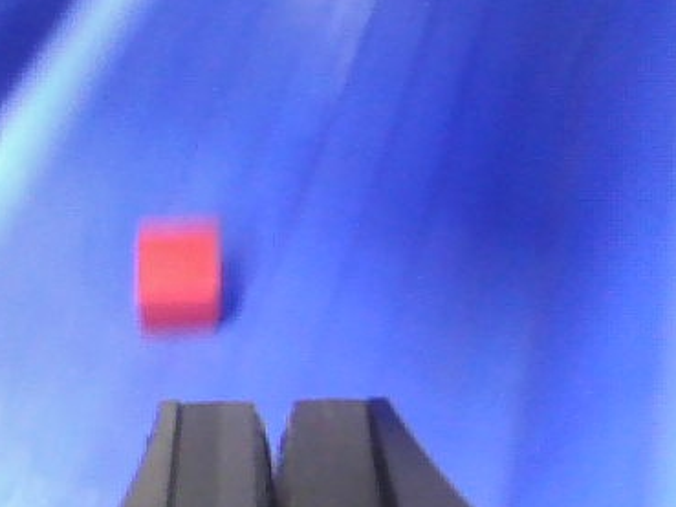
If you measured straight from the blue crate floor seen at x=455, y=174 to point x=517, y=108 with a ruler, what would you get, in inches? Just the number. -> 2.4
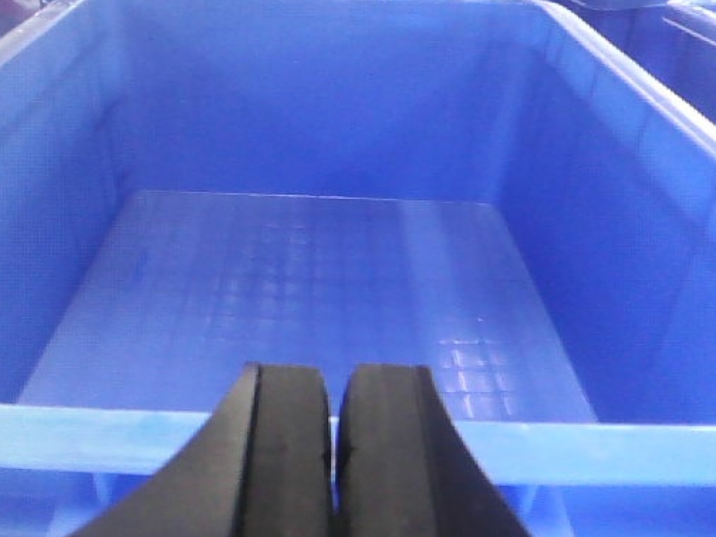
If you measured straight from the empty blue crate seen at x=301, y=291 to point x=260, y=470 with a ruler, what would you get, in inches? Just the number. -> 14.3
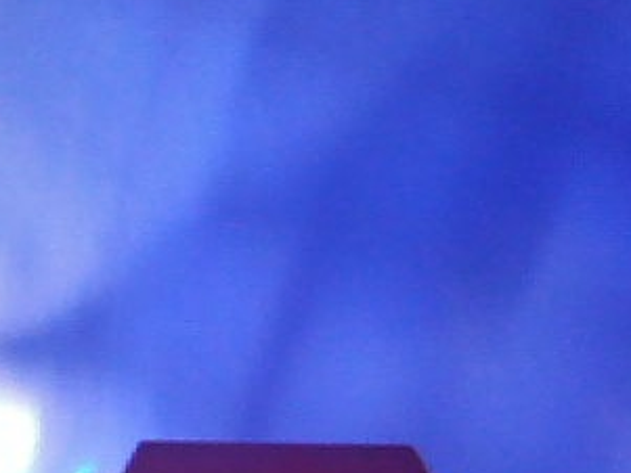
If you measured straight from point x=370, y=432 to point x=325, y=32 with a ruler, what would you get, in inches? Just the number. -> 2.7
